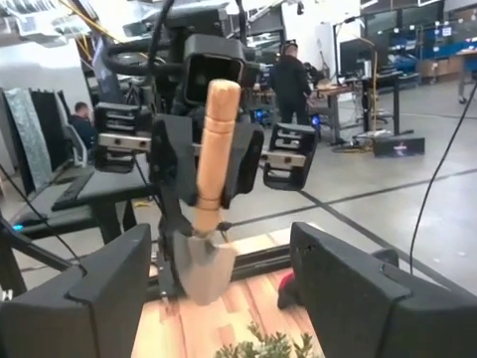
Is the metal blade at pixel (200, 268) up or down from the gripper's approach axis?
In the tool frame, pointing straight at the metal blade at pixel (200, 268) requires the gripper to move down.
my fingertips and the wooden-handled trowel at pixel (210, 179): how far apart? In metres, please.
Around 0.086 m to the wooden-handled trowel at pixel (210, 179).
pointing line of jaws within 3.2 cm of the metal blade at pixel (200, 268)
No.
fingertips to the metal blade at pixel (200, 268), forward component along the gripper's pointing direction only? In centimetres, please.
Something like 8.4 cm.
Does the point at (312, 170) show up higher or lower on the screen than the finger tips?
The point at (312, 170) is higher in the picture.
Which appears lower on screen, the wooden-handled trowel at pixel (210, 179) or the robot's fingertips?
In the image, the robot's fingertips appear lower than the wooden-handled trowel at pixel (210, 179).
